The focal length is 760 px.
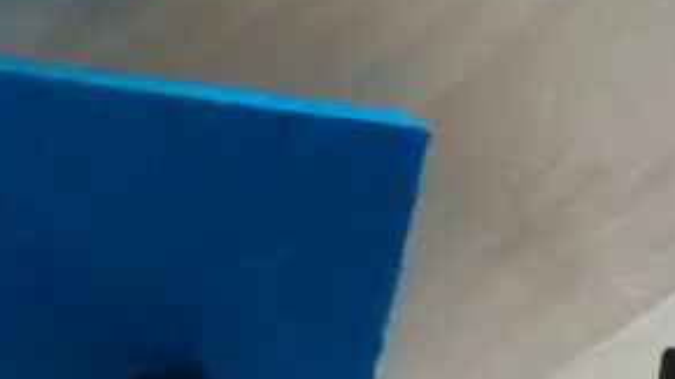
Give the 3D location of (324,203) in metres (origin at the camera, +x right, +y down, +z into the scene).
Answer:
(-0.002, 0.002, 0.105)

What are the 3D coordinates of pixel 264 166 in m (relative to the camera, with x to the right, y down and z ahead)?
(-0.010, -0.003, 0.101)

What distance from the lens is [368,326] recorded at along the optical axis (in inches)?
4.44

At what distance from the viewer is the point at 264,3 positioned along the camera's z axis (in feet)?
0.36

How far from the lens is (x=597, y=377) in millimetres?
141

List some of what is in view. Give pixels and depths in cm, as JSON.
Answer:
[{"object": "flat blue sponge", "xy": [5, 240], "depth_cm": 10.0}]

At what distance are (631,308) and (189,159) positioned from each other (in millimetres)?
87

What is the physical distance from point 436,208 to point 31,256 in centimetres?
6.2

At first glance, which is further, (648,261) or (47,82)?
(648,261)

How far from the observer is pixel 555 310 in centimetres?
13.5

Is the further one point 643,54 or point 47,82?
point 643,54

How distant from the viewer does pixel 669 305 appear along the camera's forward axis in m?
0.14

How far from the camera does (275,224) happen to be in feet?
0.34

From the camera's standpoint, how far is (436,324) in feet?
0.43

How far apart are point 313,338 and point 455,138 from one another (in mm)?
39

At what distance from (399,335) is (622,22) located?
0.208 ft

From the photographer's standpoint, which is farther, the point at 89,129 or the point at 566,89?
the point at 566,89

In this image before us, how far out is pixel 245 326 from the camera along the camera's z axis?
0.11m
